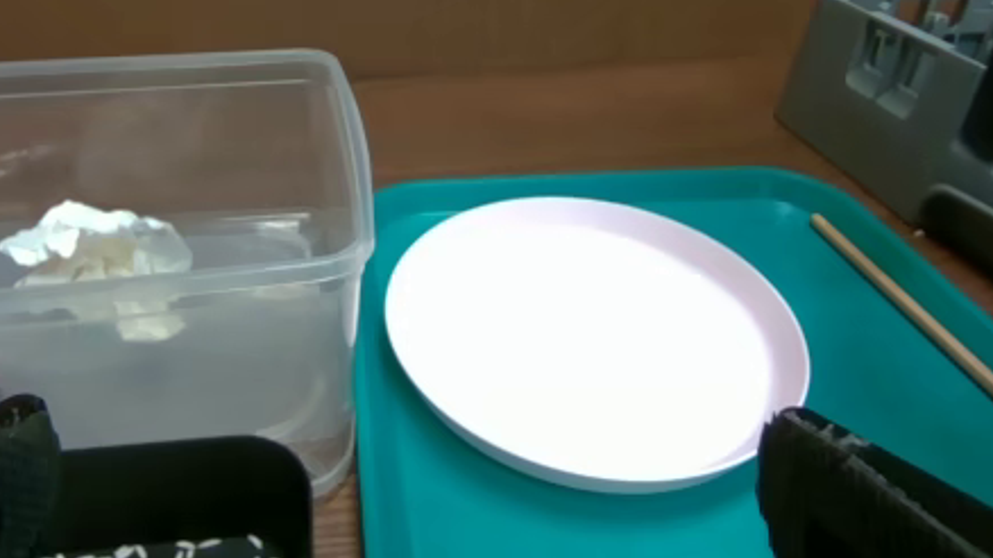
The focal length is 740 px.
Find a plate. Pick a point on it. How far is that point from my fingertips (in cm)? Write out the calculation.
Where the fingertips would meet: pixel (405, 437), depth: about 9.5 cm
Plate: pixel (599, 345), depth: about 33.9 cm
Ahead = object depth - fingertip depth = 33.9 - 9.5 = 24.4 cm
Right of the fingertips: about 8.7 cm
Down from the fingertips: about 4.4 cm
Total distance = sqrt(ahead^2 + right^2 + down^2) = sqrt(24.4^2 + 8.7^2 + 4.4^2) = 26.3 cm
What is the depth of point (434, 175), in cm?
48.5
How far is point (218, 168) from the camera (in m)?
0.404
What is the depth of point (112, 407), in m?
0.245
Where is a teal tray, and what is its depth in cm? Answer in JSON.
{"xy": [468, 522], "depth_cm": 26.6}
